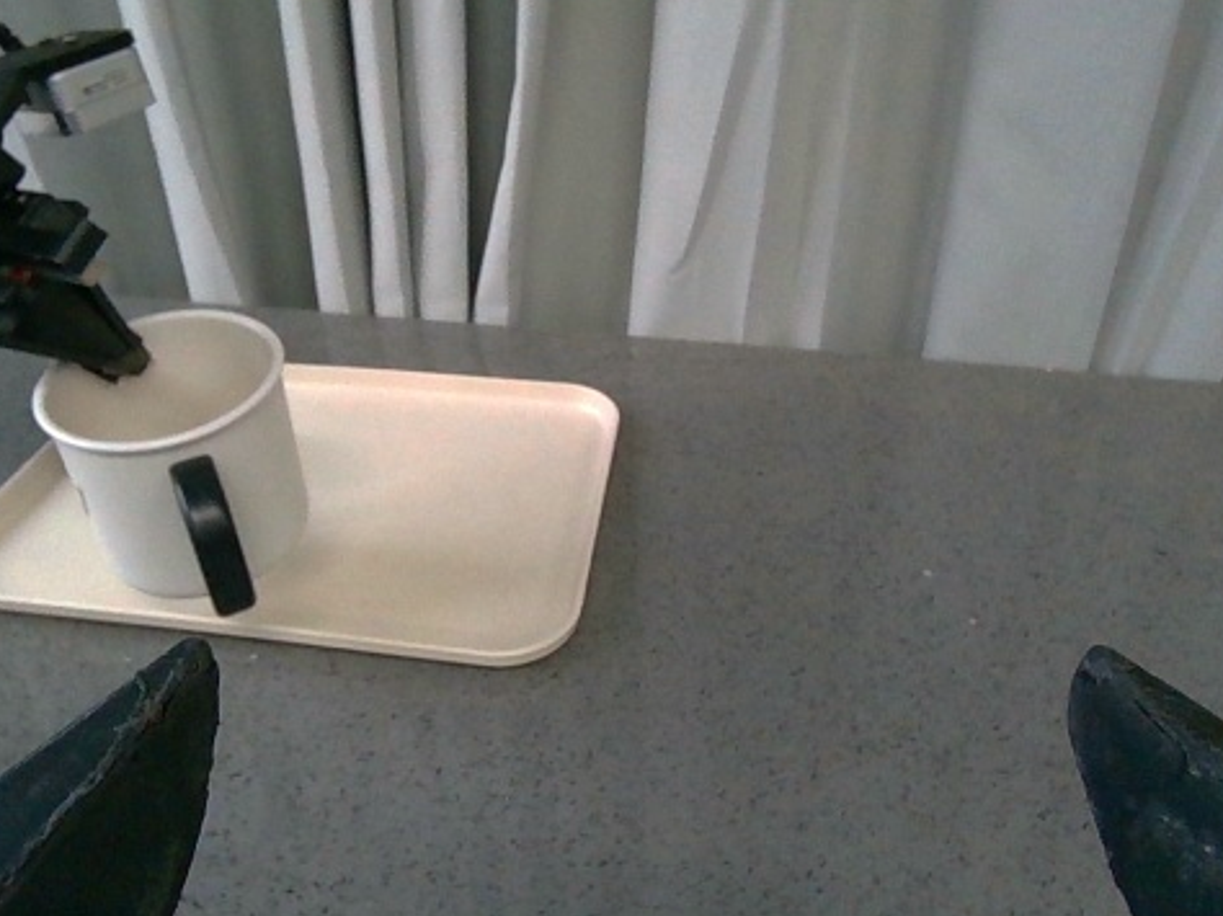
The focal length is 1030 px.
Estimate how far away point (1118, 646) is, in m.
0.43
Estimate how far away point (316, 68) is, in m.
0.62
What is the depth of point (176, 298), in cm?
76.1
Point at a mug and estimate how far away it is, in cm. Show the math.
Position in the image: (179, 455)
Edge pixels: (88, 516), (288, 414)
Span in the image = √((288 - 88)² + (516 - 414)²) = 225 px
Physical span ≈ 9.4 cm
Depth = focal length × physical span / span in the image = 1030 × 9.4 / 225 = 43.0 cm
